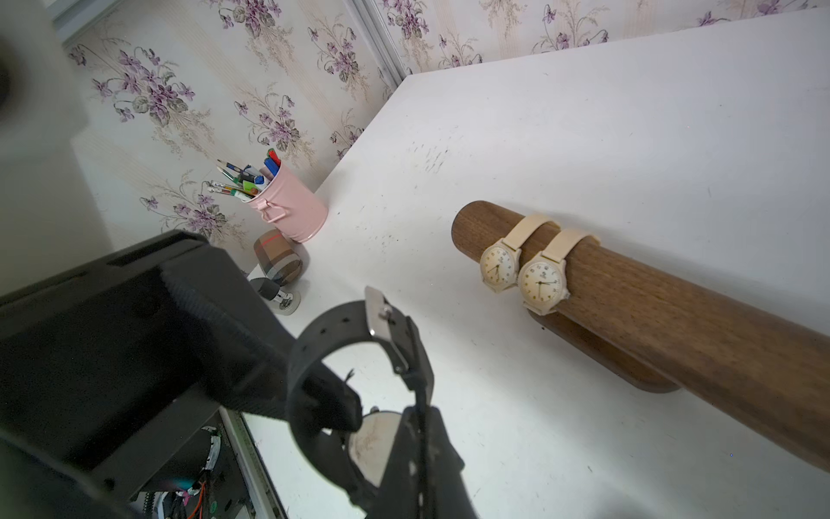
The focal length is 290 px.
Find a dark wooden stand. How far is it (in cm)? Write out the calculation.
Location: (750, 361)
Opposite edges: (687, 388), (728, 298)
Size in the image = √((728 - 687)² + (388 - 298)²) = 99 px
True size ≈ 4.9 cm
Distance from the camera = focal length × true size / size in the image = 290 × 4.9 / 99 = 14.4 cm
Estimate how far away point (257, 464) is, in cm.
34.9
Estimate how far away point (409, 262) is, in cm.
39.7
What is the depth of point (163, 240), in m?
0.104
